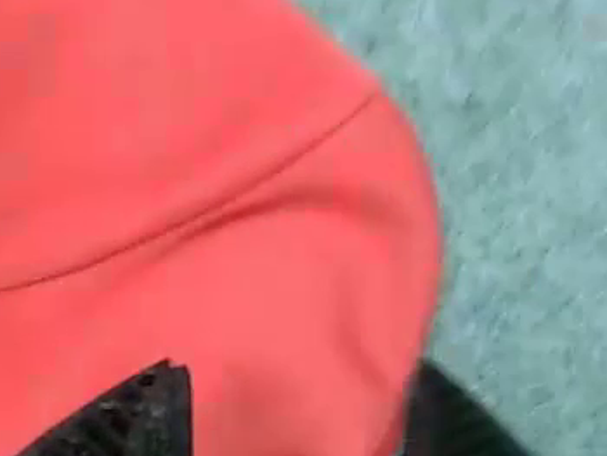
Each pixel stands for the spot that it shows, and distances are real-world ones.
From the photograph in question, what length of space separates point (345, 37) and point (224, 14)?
2.8 centimetres

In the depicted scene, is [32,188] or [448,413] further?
[32,188]

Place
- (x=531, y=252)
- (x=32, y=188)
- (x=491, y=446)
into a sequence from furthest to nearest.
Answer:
(x=531, y=252)
(x=32, y=188)
(x=491, y=446)

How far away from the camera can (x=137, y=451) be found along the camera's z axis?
107 millimetres

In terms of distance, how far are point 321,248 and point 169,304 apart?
0.119ft

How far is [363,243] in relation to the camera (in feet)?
0.585

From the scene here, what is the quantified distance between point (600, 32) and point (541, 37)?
15mm

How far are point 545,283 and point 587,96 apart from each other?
4.6 centimetres

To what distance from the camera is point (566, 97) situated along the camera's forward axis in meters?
0.197

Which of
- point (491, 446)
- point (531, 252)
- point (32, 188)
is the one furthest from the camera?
point (531, 252)

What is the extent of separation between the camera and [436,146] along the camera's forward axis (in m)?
0.188

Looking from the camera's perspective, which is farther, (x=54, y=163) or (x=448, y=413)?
(x=54, y=163)

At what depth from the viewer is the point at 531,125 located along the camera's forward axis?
7.65 inches

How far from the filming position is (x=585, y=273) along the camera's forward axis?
19.9 centimetres

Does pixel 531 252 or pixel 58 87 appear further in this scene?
pixel 531 252

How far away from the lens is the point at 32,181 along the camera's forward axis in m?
0.165

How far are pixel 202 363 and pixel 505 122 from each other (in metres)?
0.091

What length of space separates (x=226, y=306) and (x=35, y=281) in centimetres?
4.2

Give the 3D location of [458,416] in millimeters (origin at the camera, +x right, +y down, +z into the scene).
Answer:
(22, 27, 115)

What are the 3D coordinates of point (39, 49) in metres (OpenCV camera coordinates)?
(-0.056, -0.038, 0.165)

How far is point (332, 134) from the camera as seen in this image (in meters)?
0.178

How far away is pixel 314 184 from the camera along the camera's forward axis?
7.03 inches

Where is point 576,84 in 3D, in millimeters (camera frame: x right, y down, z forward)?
(65, -34, 197)
